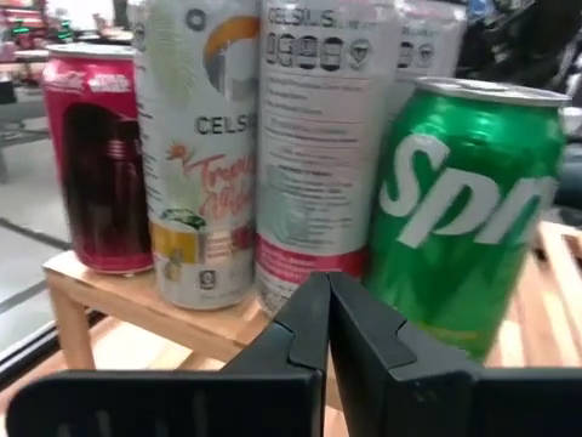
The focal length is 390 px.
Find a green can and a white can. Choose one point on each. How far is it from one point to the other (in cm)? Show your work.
Green can: pixel (473, 151), depth ≈ 13.8 cm
White can: pixel (198, 34), depth ≈ 14.8 cm
Difference across the image ≈ 10.9 cm
Depth difference = 14.8 - 13.8 = 1.0 cm
Straight-line distance = sqrt(difference across the image^2 + depth difference^2) = sqrt(10.9^2 + 1.0^2) = 10.9 cm
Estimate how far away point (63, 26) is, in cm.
346.4
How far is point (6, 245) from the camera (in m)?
2.17
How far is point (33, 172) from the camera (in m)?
3.17
